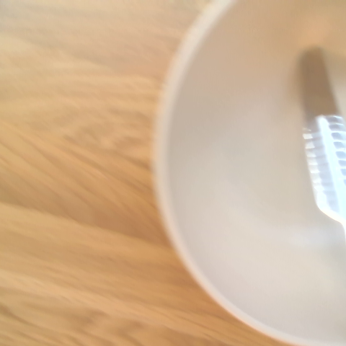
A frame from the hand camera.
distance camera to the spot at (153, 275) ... 29.0 cm
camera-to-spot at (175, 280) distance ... 29.1 cm
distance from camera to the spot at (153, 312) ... 29.0 cm
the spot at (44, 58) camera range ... 28.2 cm
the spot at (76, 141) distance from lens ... 28.5 cm
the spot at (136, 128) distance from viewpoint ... 28.7 cm
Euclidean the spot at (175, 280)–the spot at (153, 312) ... 2.6 cm
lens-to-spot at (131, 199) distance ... 28.8 cm
